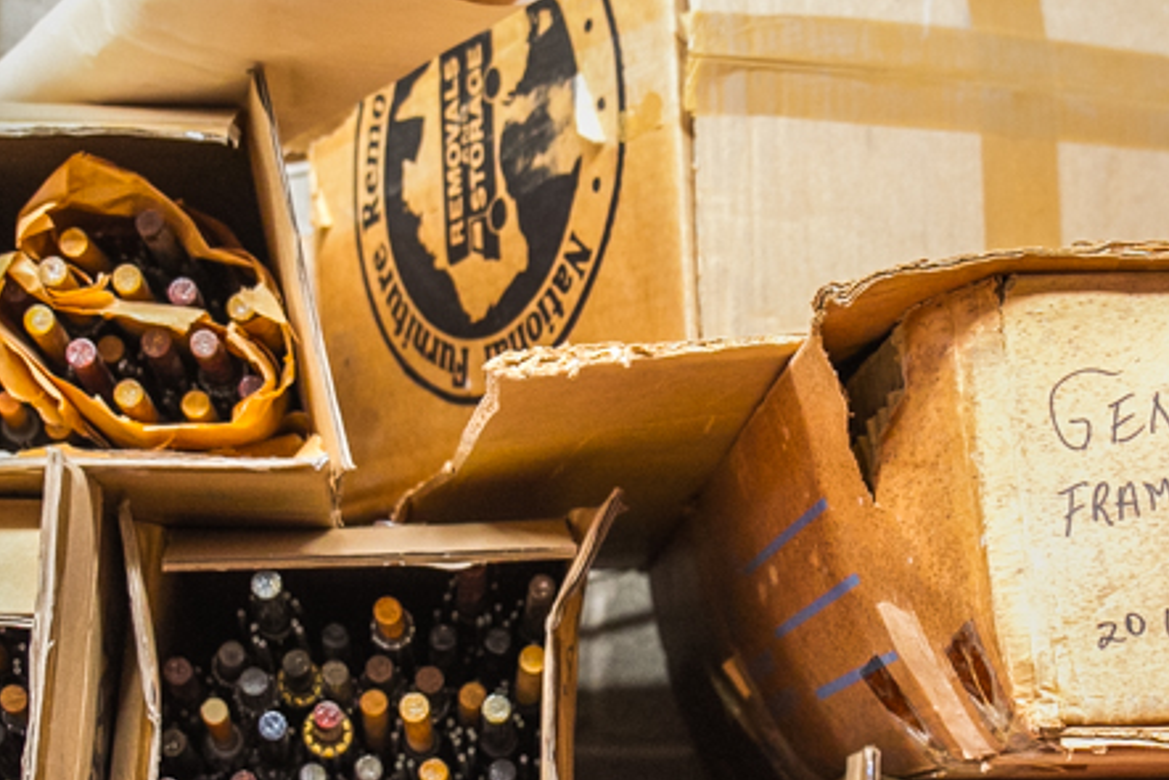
Hey, which is nearer the camera, the box flap near (934,278) or the packing tape near (993,88)?
Answer: Of the box flap near (934,278) and the packing tape near (993,88), nearest the camera position is the box flap.
What's the distance to the open cardboard box near (1051,511) from the camera position in cm?
Answer: The distance from the camera to the open cardboard box near (1051,511) is 85.3 centimetres.
What's the z-distance of the brown wrapping paper near (96,300) from the camera in cm?
Answer: From the lens, the brown wrapping paper near (96,300) is about 101.6 centimetres away.
What's the z-distance of point (152,527) from the camera in cm?
Answer: The depth of point (152,527) is 106.8 centimetres.
Calculate the distance from the brown wrapping paper near (96,300) to the box flap near (934,278). Measure in cm.
Answer: distance from the brown wrapping paper near (96,300) to the box flap near (934,278) is roughly 47.0 centimetres
